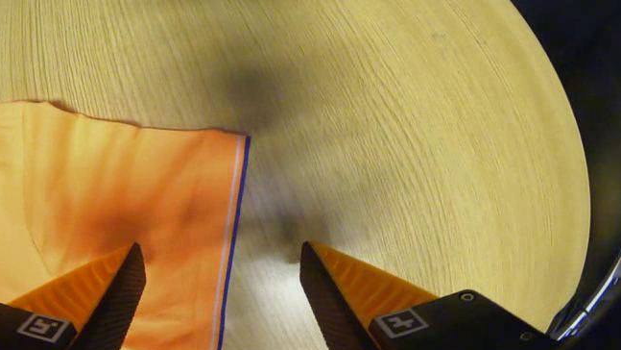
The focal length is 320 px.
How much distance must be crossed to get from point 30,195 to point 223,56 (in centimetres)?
14.4

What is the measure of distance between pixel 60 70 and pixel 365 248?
21.5 centimetres

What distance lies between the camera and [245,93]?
0.157 metres

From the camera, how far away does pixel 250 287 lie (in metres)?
0.153

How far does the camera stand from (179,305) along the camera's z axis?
140mm

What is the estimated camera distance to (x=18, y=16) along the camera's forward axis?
117 millimetres

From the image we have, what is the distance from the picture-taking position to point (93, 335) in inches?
2.68

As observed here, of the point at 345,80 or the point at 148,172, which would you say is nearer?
the point at 148,172

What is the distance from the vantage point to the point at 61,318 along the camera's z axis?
0.067m

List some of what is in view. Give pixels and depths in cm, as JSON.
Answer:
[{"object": "orange polo shirt", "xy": [59, 192], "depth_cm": 12.5}, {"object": "wood table", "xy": [365, 87], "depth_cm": 17.1}]

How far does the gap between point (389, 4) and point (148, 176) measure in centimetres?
19.9

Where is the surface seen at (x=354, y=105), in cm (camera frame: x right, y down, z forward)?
(2.6, -4.3, 16.9)

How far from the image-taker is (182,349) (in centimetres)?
13.7

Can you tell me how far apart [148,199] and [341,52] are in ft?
0.468

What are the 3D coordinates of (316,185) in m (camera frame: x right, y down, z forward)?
(0.003, 0.006, 0.163)

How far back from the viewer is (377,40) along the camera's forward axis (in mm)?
176

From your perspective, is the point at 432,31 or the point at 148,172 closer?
the point at 148,172
